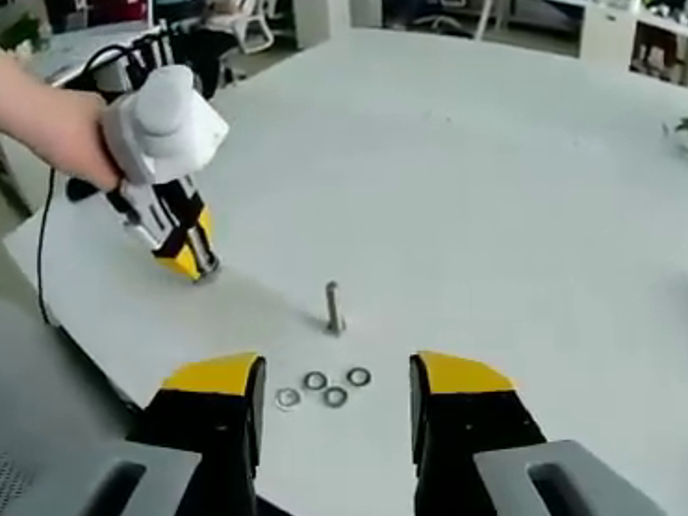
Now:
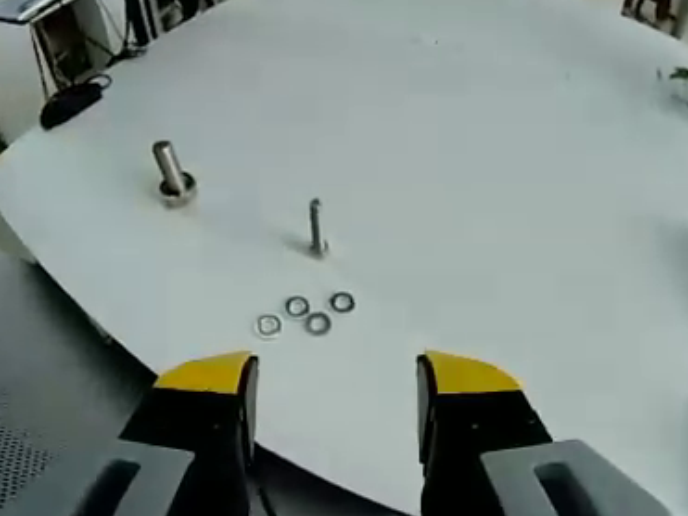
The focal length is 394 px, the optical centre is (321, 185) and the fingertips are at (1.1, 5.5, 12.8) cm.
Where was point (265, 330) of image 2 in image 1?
[285, 402]
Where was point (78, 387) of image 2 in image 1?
[98, 439]
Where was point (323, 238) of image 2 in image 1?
[340, 317]
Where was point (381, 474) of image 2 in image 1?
out of view
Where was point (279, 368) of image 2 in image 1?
[296, 437]
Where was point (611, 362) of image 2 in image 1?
[623, 417]
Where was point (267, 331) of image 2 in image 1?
[287, 403]
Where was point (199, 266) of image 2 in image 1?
[221, 340]
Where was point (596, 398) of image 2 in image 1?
[615, 445]
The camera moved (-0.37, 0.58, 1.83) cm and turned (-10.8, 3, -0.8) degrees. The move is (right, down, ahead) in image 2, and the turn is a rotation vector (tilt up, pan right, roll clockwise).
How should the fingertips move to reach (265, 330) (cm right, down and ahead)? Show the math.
Same point in image 1: (285, 402)
Lens distortion: too large to triangulate
Estimated depth: about 27.2 cm
Right of the camera: about -4.1 cm
Down from the camera: about 10.6 cm
From the fingertips = (right, down, depth) - fingertips = (-4.1, 10.6, 27.2) - (1.1, 5.5, 12.8) = (-5.2, 5.1, 14.4) cm
Would closing now pinch that exact spot? no
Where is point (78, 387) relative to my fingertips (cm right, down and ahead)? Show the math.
Same point in image 1: (98, 439)
Lens distortion: too large to triangulate
Estimated depth: about 23.4 cm
Right of the camera: about -19.0 cm
Down from the camera: about 15.8 cm
From the fingertips = (right, down, depth) - fingertips = (-19.0, 15.8, 23.4) - (1.1, 5.5, 12.8) = (-20.1, 10.3, 10.6) cm
Would closing now pinch that exact spot? no
